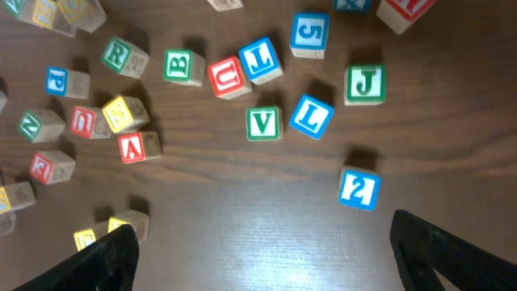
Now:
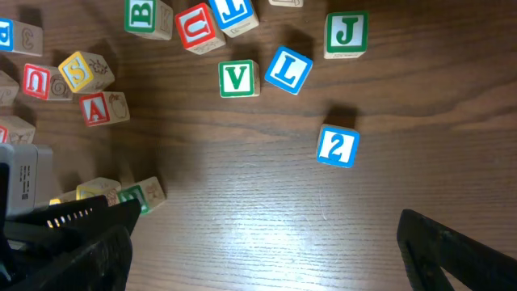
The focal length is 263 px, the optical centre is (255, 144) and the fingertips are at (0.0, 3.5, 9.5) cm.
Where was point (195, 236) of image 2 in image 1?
[218, 271]
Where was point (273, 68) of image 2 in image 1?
[297, 115]
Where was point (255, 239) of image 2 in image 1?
[277, 277]
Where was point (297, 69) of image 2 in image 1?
[319, 116]
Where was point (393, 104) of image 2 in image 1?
[412, 148]
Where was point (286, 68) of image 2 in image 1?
[309, 115]
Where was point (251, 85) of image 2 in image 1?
[276, 130]
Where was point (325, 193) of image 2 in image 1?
[347, 234]
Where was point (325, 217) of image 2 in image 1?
[347, 258]
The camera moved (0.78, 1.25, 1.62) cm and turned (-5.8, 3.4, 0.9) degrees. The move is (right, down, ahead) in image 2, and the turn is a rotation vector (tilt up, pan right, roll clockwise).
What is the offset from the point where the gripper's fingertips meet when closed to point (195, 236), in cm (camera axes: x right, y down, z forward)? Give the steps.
In image 1: (218, 271)
Lens distortion: small, but there's too little parallax to triangulate reliably
Estimated depth ≈ 28.8 cm
Right of the camera = (x − centre x) × depth / focal length = (195 − 255) × 28.8 / 263 = -6.6 cm
Down from the camera = (y − centre y) × depth / focal length = (236 − 144) × 28.8 / 263 = 10.1 cm
From the fingertips = (right, down, depth) − fingertips = (-6.6, 10.1, 28.8) − (0.0, 3.5, 9.5) = (-6.6, 6.6, 19.3) cm
Between the fingers? no
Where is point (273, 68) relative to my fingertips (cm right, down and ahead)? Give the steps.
In image 1: (297, 115)
Lens distortion: small
Corrected for the turn = (297, 115) rotated by (5.8, -3.4, -0.9) degrees = (281, 87)
Disparity in y = 87 − 68 = 19 px
Pixels from centre = 87 − 144 = -57 px
Depth = (focal length × move down − pixels from centre × move ahead) / disparity = (263 × 1.25 − (-57) × 1.62) / 19 = (328.75 − (-92.34)) / 19 = 421.09 / 19 = 22.2 cm
Right of the camera = (x − centre x) × depth / focal length = (273 − 255) × 22.2 / 263 = 1.5 cm
Down from the camera = (y − centre y) × depth / focal length = (68 − 144) × 22.2 / 263 = -6.4 cm
From the fingertips = (right, down, depth) − fingertips = (1.5, -6.4, 22.2) − (0.0, 3.5, 9.5) = (1.5, -9.9, 12.7) cm
Between the fingers? no
